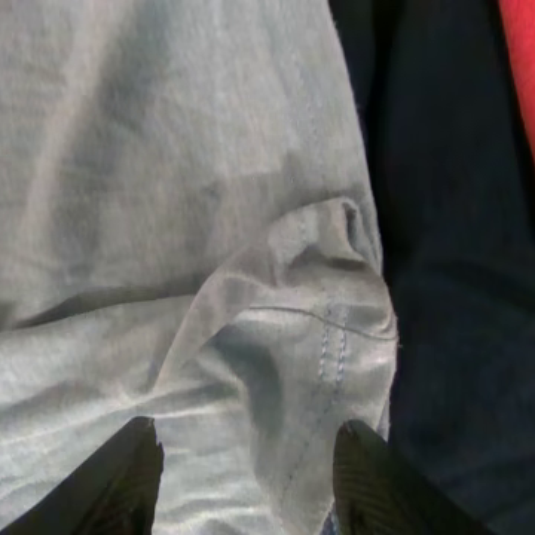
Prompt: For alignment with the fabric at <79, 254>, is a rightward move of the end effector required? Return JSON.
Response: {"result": false}

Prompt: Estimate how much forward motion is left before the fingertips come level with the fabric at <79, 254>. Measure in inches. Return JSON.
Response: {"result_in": 3.1}

